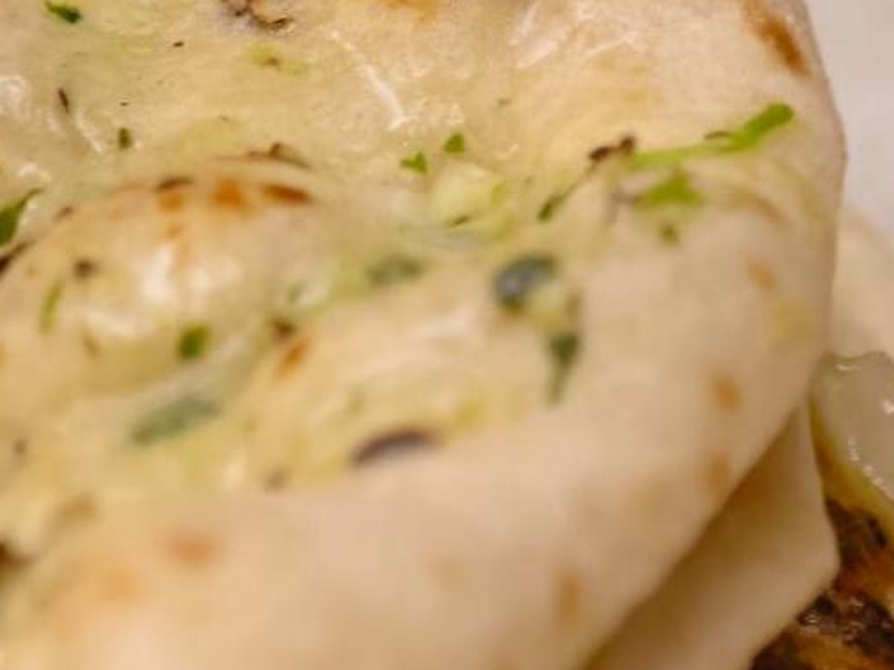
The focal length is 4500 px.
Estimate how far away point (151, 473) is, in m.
0.401
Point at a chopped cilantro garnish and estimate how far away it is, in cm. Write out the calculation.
Position in the image: (718, 139)
Edges: (628, 169), (795, 114)
Span in the image = √((795 - 628)² + (169 - 114)²) = 176 px
Actual span ≈ 1.7 cm
Distance from the camera = focal length × actual span / span in the image = 4500 × 1.7 / 176 = 43.5 cm
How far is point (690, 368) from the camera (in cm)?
40.6
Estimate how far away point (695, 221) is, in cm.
41.9
